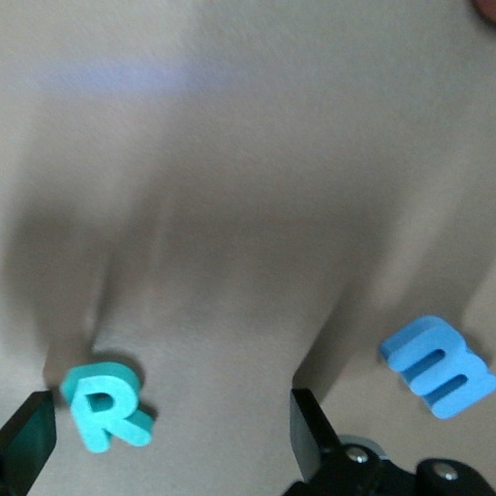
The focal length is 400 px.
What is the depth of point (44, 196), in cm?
12.4
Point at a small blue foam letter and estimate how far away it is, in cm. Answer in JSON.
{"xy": [99, 392], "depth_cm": 14.2}
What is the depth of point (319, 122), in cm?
11.5
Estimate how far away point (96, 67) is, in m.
0.11
